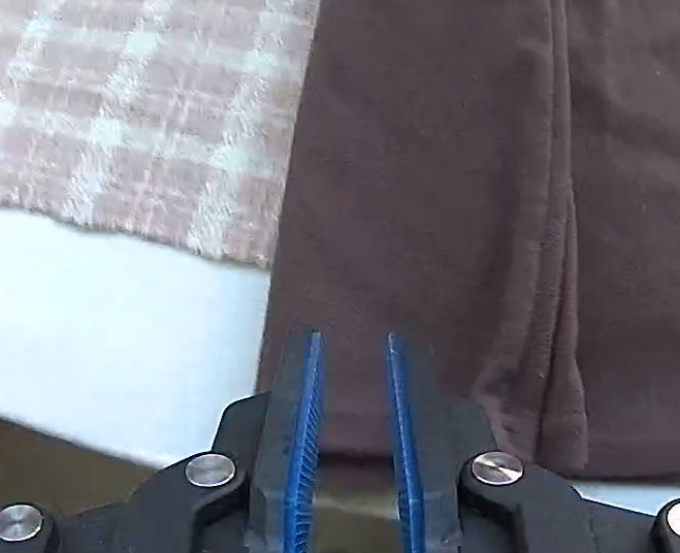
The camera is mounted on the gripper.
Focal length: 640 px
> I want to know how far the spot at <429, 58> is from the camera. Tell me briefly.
It's roughly 8.7 in from the lens.
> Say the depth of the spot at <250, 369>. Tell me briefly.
The depth is 8.4 in.
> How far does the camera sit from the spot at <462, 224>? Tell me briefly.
Roughly 8.3 in from the viewpoint.
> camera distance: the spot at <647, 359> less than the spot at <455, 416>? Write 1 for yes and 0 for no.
0
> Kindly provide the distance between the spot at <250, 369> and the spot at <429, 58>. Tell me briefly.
I get 5.0 in.
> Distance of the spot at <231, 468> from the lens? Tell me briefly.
I'd say 3.4 in.
